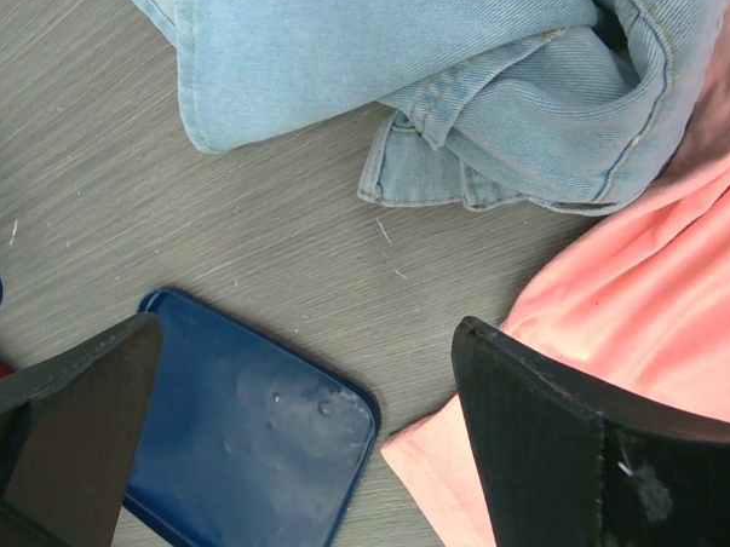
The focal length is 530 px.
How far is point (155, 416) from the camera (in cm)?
38.7
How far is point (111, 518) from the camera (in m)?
0.12
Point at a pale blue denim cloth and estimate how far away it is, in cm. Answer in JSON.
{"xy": [541, 116], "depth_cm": 18.6}
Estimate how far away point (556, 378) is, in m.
0.10
